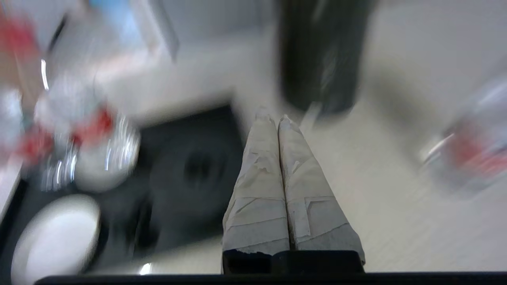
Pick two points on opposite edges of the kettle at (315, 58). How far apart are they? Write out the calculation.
Actual size ≈ 9.7 cm
Edge pixels: (281, 58), (360, 58)
Apparent size = 360 - 281 = 79 px
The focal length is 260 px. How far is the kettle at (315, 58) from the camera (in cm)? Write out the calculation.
Distance = focal length · actual size / apparent size = 260 · 9.7 / 79 = 31.9 cm
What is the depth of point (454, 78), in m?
0.403
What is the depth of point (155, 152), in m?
0.373
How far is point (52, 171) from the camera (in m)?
0.359
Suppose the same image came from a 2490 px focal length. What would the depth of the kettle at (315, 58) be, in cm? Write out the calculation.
Distance = focal length · actual size / apparent size = 2490 · 9.7 / 79 = 305.7 cm
